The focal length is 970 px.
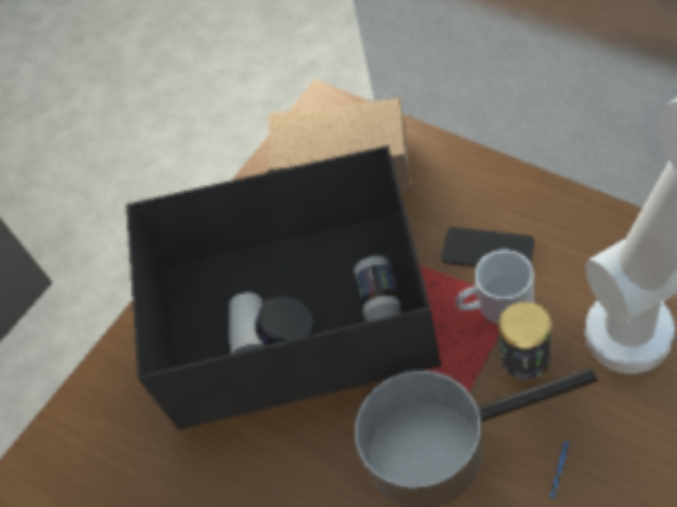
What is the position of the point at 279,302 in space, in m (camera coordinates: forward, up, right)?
(1.468, -0.073, -0.086)

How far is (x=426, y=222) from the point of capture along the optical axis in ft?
5.272

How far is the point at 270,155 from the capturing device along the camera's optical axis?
1614mm

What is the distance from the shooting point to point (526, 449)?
4.451ft

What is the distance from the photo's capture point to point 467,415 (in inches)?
54.19

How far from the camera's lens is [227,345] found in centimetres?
153.5

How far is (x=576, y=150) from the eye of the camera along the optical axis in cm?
180.8

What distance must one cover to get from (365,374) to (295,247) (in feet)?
0.933

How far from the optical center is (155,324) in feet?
4.846

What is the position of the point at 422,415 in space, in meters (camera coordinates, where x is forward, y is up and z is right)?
(1.408, -0.236, 0.121)

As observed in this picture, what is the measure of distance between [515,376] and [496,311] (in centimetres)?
10.3

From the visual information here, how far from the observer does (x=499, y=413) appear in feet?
4.239

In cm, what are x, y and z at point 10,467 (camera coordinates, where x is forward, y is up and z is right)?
(149.0, -31.4, -47.6)

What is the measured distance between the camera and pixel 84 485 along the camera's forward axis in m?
1.452
